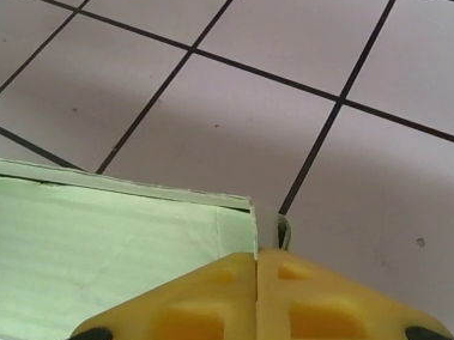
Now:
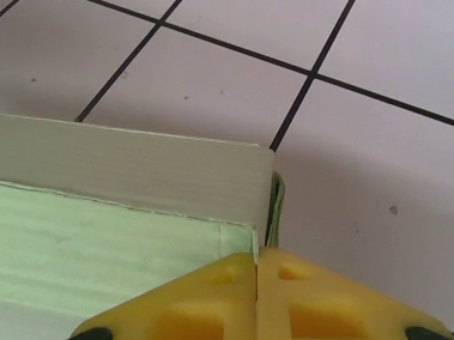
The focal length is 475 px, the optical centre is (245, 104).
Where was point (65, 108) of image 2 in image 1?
[103, 137]
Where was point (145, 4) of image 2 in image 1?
[178, 30]
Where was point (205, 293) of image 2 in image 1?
on the gripper
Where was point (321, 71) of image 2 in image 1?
[349, 96]
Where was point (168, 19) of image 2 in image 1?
[199, 46]
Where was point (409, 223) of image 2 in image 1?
[436, 255]
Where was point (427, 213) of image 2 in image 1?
out of view
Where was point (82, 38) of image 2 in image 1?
[118, 67]
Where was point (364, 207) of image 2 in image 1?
[391, 239]
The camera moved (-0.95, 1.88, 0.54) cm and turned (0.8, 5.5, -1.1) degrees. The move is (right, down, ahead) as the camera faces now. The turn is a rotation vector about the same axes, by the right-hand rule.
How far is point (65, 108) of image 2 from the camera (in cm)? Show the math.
Match in image 1: (103, 137)
Lens distortion: small
With the camera's turn undone = (103, 137) rotated by (-0.8, -5.5, 1.1) degrees = (51, 142)
Disparity in y = 142 - 108 = 34 px
Pixels from centre = 142 - 104 = 38 px
Depth = (focal length · move down - pixels from centre · move ahead) / disparity = (475 · 1.88 - 38 · 0.54) / 34 = (893 - 20.52) / 34 = 872.48 / 34 = 25.7 cm
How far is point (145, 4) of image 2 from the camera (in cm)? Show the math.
Match in image 1: (178, 30)
Lens distortion: small
With the camera's turn undone = (178, 30) rotated by (-0.8, -5.5, 1.1) degrees = (132, 34)
Disparity in y = 34 - 4 = 30 px
Pixels from centre = 34 - 104 = -70 px
Depth = (focal length · move down - pixels from centre · move ahead) / disparity = (475 · 1.88 - (-70) · 0.54) / 30 = (893 - (-37.8)) / 30 = 930.8 / 30 = 31.0 cm
